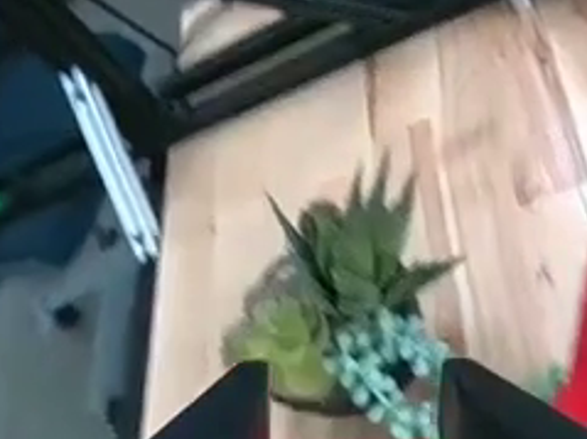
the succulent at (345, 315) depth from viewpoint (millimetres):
388
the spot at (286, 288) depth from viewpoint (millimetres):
418
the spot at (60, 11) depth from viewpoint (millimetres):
577
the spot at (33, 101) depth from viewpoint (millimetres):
1473
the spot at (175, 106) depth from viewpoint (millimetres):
670
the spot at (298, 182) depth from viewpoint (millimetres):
575
